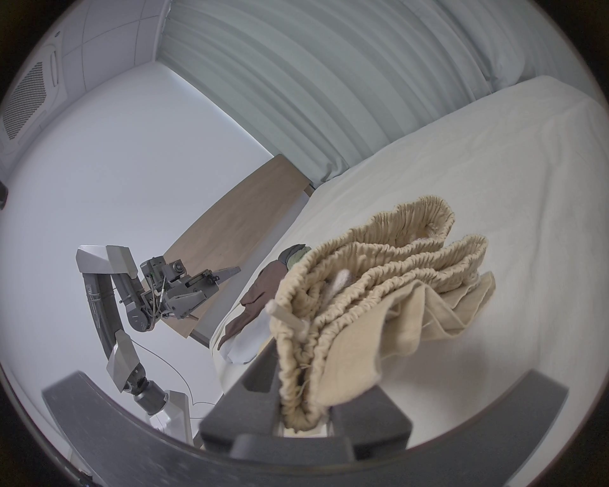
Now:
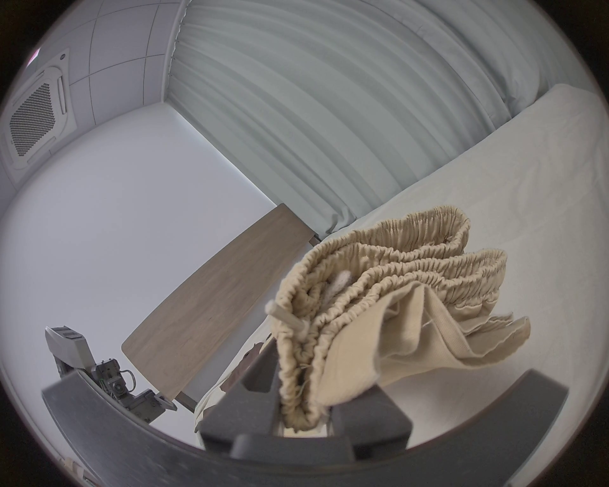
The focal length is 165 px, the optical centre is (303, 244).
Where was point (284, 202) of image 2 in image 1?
[282, 152]
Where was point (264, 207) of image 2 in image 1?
[262, 157]
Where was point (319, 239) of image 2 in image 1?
[314, 189]
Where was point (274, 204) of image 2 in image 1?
[271, 155]
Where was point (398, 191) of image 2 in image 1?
[386, 144]
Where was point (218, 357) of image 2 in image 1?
[229, 289]
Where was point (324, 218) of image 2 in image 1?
[319, 167]
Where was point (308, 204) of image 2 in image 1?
[305, 154]
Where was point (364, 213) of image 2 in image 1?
[355, 162]
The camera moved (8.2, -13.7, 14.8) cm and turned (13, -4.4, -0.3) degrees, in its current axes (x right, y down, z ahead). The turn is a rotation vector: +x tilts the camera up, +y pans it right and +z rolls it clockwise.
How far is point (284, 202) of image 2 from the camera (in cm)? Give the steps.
Match in image 1: (282, 152)
Lens distortion: too large to triangulate
Depth ≈ 131.1 cm
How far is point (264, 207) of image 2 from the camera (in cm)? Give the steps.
Match in image 1: (262, 157)
Lens distortion: too large to triangulate
Depth ≈ 135.6 cm
